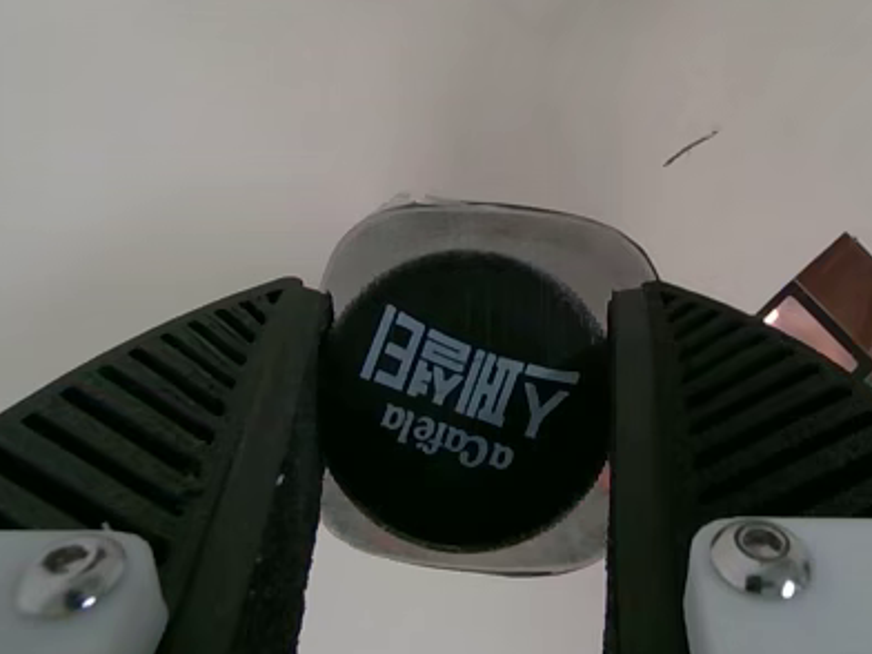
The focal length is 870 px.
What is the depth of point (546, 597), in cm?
26.9
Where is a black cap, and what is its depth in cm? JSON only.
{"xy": [466, 414], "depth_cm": 11.1}
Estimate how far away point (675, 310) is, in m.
0.115
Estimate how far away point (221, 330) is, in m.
0.110
